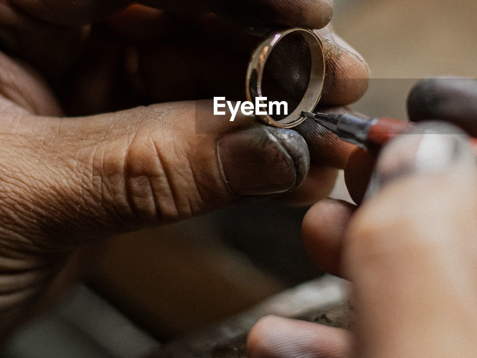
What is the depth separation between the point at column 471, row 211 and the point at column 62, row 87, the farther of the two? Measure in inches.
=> ~3.0 inches.
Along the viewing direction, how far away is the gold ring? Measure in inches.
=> ~6.9 inches.
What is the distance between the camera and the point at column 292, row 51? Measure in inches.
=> ~6.9 inches.
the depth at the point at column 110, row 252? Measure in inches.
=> ~8.9 inches.
